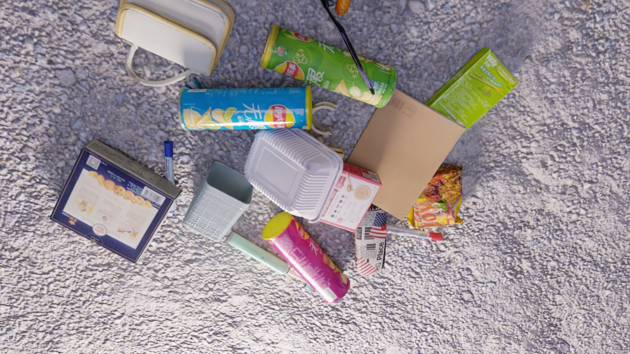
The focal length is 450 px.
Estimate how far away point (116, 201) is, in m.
0.819
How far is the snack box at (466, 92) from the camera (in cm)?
78.8
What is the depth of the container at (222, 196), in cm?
83.4
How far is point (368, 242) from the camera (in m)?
0.885
